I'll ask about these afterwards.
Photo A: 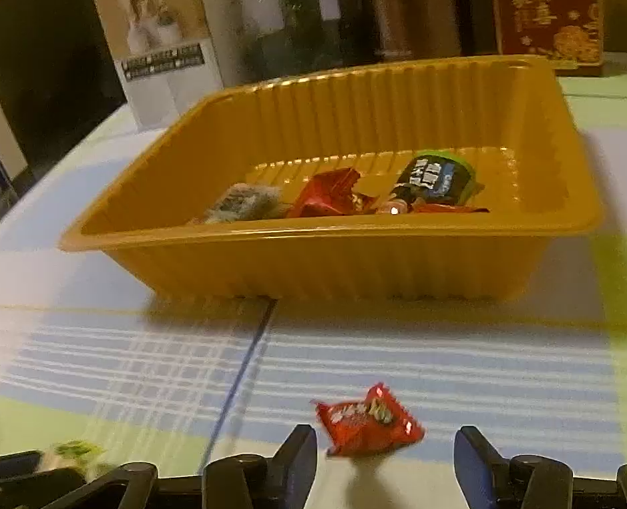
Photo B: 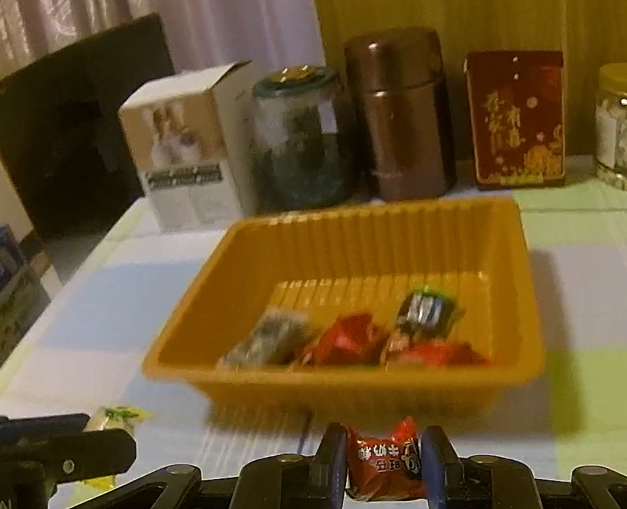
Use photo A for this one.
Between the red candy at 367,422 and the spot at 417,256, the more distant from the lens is the spot at 417,256.
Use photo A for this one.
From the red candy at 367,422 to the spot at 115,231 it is 193mm.
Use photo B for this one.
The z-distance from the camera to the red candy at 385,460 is 116mm.
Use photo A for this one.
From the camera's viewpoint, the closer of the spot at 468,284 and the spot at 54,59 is the spot at 468,284.
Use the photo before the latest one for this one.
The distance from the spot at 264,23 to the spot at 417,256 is 364mm.
